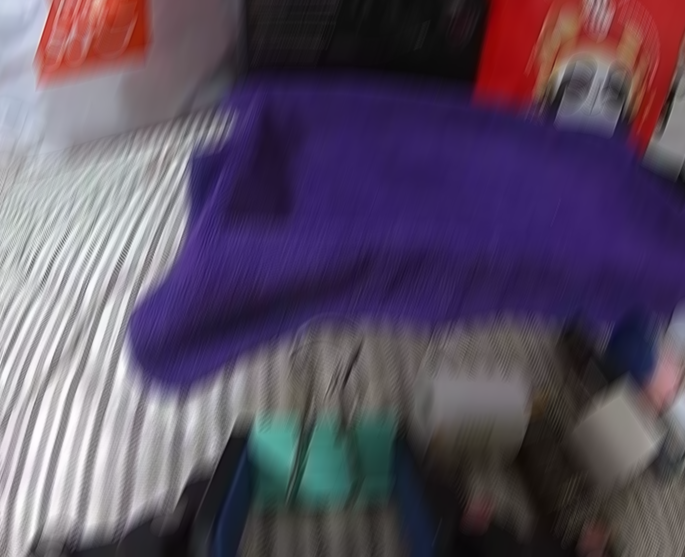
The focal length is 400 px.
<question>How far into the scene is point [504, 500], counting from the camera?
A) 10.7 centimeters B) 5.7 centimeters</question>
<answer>A</answer>
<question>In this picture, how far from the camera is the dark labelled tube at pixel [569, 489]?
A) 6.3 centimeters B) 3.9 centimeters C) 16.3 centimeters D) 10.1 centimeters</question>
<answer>D</answer>
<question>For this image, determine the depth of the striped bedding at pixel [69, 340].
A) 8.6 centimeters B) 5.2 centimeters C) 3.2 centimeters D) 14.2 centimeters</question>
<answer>D</answer>
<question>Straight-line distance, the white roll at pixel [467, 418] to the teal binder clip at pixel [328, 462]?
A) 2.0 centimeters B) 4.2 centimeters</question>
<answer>B</answer>
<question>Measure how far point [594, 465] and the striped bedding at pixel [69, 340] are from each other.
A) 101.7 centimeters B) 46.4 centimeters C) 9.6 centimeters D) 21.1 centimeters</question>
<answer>D</answer>
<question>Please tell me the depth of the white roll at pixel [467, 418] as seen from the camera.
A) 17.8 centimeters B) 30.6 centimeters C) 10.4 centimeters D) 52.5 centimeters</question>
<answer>C</answer>
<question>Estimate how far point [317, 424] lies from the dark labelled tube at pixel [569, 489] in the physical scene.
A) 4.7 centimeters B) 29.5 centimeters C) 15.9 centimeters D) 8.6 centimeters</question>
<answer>D</answer>
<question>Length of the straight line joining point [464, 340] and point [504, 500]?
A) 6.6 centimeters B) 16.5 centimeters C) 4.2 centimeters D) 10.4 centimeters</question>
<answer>A</answer>
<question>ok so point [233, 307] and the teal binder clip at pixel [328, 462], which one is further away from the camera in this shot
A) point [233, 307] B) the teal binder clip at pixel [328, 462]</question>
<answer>A</answer>
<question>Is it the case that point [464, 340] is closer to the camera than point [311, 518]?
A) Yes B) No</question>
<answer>B</answer>
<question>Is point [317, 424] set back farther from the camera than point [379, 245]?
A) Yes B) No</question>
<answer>B</answer>
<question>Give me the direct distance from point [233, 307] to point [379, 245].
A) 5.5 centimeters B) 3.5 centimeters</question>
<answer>A</answer>
